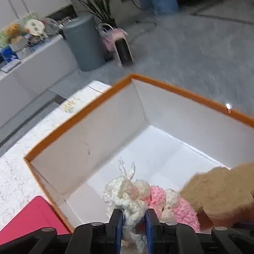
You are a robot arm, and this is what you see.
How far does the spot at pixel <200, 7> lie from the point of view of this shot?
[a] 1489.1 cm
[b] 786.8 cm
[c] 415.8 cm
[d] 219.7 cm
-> d
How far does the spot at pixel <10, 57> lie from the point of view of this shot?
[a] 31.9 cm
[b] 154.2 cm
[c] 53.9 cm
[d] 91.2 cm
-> b
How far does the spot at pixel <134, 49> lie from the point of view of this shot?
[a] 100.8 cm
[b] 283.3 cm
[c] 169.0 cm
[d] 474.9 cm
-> c
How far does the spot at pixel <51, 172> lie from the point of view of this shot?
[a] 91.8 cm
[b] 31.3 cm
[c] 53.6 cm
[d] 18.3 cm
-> b
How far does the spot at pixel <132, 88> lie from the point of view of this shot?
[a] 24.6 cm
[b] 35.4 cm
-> b
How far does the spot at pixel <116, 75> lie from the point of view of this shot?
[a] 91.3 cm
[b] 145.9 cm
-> b
